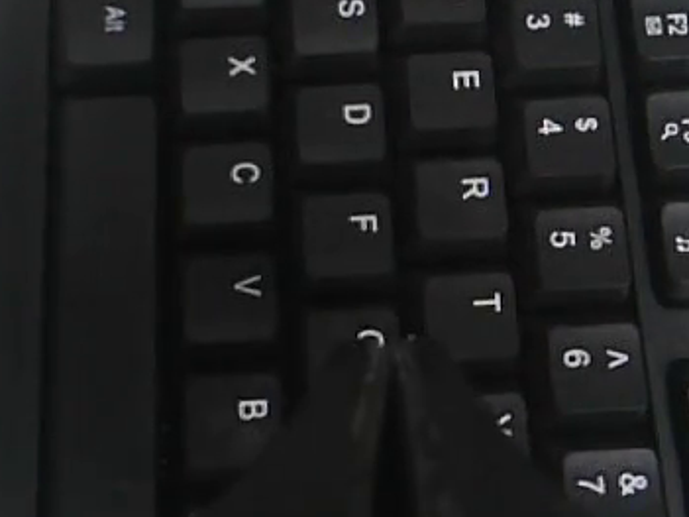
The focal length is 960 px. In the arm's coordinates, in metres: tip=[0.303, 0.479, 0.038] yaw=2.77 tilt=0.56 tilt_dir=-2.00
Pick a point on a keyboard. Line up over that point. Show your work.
Keyboard: pixel (340, 12)
Where the gripper would land: (375, 446)
Offset right in the image ~ -0.007 m
Offset up in the image ~ 0.072 m
Image right, in the arm's axes = (cos(yaw), sin(yaw)) = (cos(2.77), sin(2.77)) = (-0.932, 0.363)
Image up, in the arm's axes = (-sin(yaw), cos(yaw)) = (-0.363, -0.932)
Move = offset right * image right + offset up * image up = -0.007 * (-0.932, 0.363) + 0.072 * (-0.363, -0.932) = (-0.020, -0.070) m
Target = tip + move = (0.303, 0.479) + (-0.020, -0.070) = (0.283, 0.409) m
Distance to move = sqrt((-0.020)**2 + (-0.070)**2) = 0.073 m
Lined up to begin with (within 0.02 m)? 0.073 >= 0.02, so no
